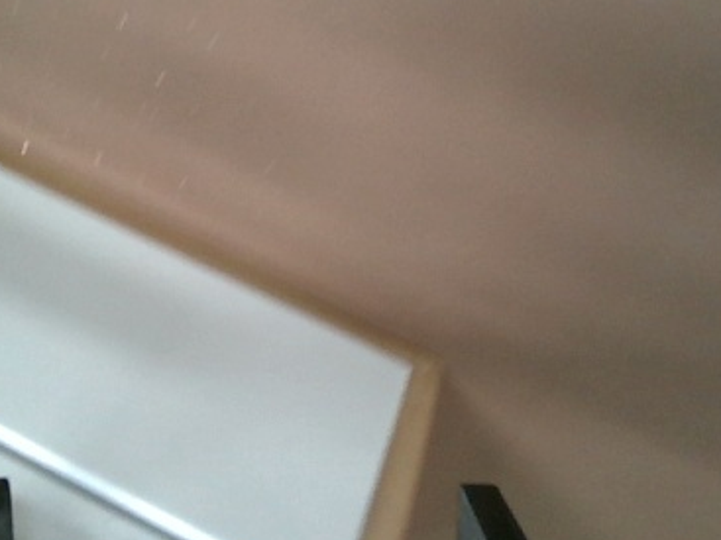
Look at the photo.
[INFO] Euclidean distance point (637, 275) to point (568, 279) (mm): 21
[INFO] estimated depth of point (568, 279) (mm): 258
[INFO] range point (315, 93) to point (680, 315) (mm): 138
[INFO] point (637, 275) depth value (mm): 253
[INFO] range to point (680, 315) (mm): 257
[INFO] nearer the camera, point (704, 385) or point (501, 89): point (501, 89)
